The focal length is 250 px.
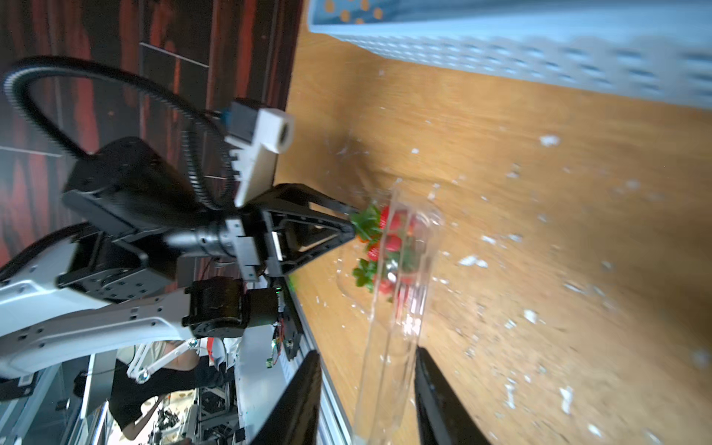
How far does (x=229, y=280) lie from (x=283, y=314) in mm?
109

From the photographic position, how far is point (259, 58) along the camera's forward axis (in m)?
0.57

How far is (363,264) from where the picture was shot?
0.778 feet

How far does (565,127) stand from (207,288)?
46.5 cm

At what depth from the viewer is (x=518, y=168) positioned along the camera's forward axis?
146 mm

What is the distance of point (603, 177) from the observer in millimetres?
115

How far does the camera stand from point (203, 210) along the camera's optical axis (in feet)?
0.78

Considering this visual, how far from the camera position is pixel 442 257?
188mm

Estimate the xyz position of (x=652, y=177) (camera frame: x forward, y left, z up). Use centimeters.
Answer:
(10.3, -12.2, 1.7)

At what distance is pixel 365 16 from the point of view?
0.23 meters

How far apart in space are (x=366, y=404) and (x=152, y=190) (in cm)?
27.0

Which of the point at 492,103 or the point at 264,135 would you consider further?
the point at 264,135

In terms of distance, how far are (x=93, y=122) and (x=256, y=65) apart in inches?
13.39

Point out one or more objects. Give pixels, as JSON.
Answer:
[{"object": "lid", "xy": [397, 346]}]

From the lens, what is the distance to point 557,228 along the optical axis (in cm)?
12.9

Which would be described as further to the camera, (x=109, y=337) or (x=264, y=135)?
(x=109, y=337)

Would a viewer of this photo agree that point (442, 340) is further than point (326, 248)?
No

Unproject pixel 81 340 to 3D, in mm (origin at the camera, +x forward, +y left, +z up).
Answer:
(326, 361, -146)
